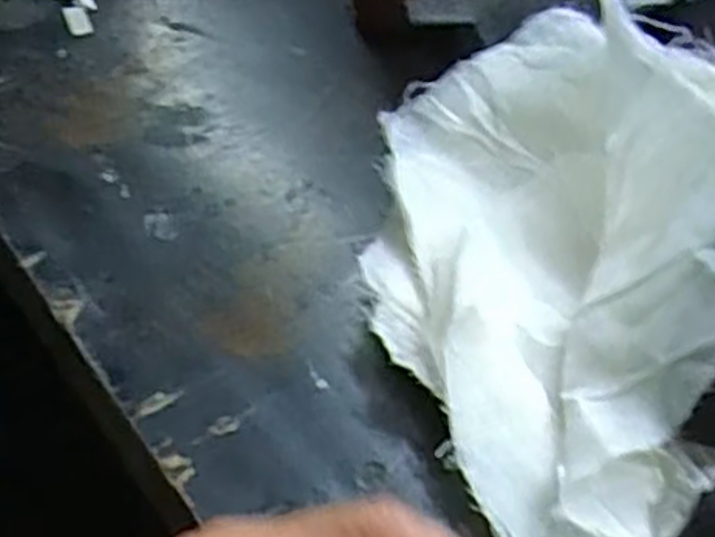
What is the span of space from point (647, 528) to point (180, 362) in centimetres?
21.0

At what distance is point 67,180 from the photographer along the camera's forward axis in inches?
20.14

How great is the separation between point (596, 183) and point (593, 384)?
10.0 cm

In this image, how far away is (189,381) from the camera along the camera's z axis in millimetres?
424

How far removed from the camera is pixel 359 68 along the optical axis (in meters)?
0.559

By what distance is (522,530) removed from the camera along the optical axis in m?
0.358

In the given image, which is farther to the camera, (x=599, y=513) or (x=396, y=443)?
(x=396, y=443)

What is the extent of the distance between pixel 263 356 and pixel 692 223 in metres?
0.194

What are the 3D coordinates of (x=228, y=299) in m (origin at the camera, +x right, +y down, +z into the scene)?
(-0.060, 0.015, 0.457)

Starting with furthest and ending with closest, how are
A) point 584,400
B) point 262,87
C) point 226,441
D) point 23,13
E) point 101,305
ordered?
point 23,13 → point 262,87 → point 101,305 → point 226,441 → point 584,400

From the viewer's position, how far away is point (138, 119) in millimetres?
547

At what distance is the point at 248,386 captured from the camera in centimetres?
42.3

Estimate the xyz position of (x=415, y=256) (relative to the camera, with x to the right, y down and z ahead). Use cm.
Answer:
(2.5, -0.5, 42.2)

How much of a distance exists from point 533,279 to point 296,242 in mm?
120

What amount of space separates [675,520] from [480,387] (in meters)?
0.092

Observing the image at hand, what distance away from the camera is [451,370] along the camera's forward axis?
1.270 feet

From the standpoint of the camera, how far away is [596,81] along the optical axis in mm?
425

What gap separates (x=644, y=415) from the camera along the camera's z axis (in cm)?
35.4

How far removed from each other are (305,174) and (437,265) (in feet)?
0.386

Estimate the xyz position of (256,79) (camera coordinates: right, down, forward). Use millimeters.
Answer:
(-57, -107, 562)

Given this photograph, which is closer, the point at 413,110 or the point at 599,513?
the point at 599,513

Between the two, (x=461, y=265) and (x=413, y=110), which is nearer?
(x=461, y=265)

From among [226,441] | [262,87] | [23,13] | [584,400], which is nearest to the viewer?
[584,400]
